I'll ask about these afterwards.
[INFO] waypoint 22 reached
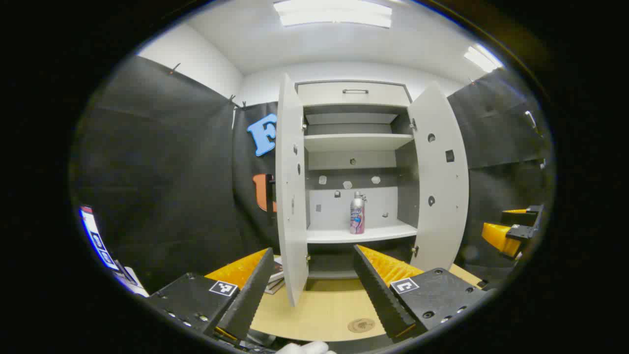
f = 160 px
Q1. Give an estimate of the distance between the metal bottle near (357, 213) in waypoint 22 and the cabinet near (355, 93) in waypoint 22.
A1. About 56.8 centimetres.

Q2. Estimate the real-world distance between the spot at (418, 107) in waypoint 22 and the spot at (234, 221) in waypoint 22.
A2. About 134.2 centimetres.

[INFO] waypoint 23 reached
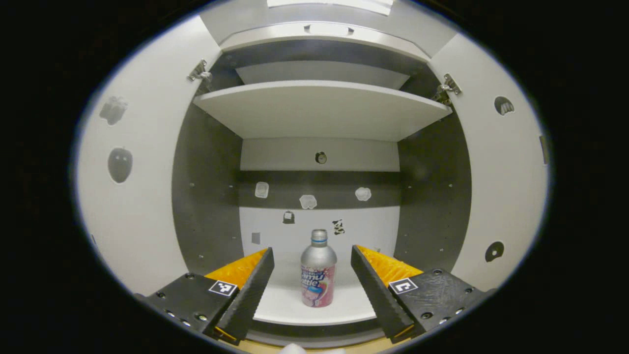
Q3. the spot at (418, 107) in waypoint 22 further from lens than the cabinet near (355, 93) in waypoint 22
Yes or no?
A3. No.

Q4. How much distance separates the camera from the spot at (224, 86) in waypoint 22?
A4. About 124.9 centimetres.

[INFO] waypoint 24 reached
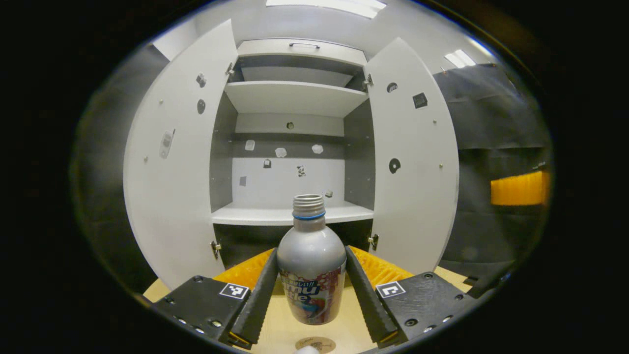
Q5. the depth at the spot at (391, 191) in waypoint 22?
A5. About 76.6 centimetres.

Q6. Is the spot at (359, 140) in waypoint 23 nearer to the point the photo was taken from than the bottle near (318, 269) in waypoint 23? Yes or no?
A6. No.

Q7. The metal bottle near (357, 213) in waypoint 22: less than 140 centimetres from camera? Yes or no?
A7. Yes.

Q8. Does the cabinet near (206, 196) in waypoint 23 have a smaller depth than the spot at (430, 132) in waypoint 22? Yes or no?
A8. Yes.

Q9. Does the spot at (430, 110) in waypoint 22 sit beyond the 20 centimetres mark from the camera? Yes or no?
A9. Yes.

